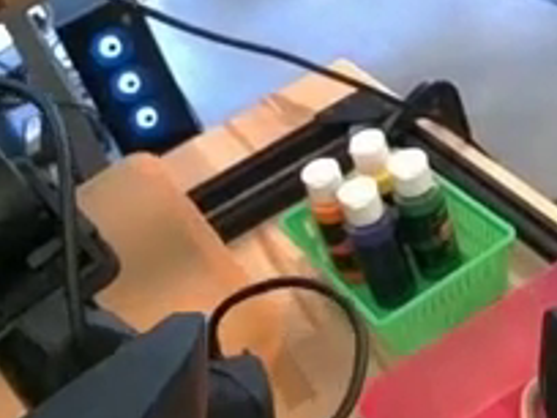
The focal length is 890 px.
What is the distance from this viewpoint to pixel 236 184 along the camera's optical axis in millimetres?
809

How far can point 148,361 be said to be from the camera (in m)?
0.091

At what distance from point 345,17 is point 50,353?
8.931 ft

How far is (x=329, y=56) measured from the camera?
279.9 centimetres

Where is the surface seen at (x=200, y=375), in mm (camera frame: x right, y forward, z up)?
(-9, 100, -19)

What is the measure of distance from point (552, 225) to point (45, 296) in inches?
14.84

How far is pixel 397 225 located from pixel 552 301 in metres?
0.123

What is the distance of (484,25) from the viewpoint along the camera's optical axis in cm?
260.9

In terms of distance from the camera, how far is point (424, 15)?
279.8 centimetres

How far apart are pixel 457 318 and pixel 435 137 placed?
0.206m

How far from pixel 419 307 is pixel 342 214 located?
8.8 cm

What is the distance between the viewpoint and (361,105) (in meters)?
0.822

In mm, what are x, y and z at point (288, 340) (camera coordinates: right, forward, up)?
(7, 651, -95)

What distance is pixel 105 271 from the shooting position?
0.414m

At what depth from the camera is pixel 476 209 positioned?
1.978 ft

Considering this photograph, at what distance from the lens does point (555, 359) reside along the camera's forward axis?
10.1cm

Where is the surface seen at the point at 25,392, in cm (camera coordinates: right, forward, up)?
(-10.7, 38.4, -7.8)
